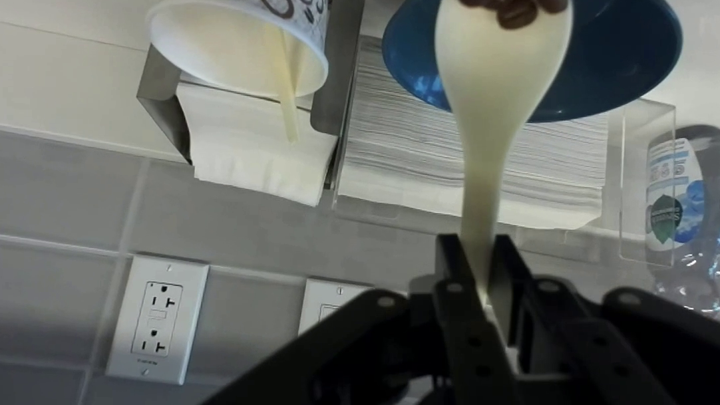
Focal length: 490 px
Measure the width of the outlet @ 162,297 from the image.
6.9 cm
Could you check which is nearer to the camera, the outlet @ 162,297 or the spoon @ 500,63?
The spoon
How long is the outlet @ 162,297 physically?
11.0 cm
